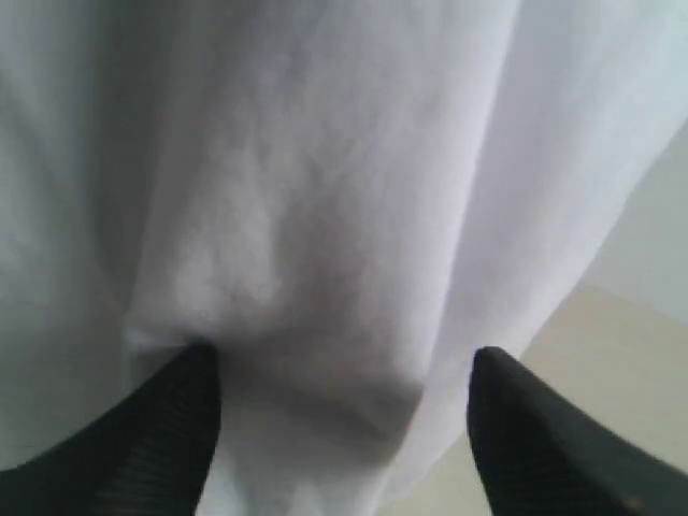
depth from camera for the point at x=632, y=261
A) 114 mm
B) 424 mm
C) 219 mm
B) 424 mm
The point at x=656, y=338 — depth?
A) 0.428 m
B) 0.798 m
A) 0.428 m
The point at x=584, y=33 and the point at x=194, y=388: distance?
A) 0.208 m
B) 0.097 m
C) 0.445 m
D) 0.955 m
B) 0.097 m
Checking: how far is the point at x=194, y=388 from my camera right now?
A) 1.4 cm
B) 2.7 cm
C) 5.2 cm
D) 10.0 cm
D) 10.0 cm
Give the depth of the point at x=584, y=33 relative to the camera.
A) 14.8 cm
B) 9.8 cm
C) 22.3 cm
B) 9.8 cm
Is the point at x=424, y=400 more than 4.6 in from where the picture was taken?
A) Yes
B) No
A) Yes
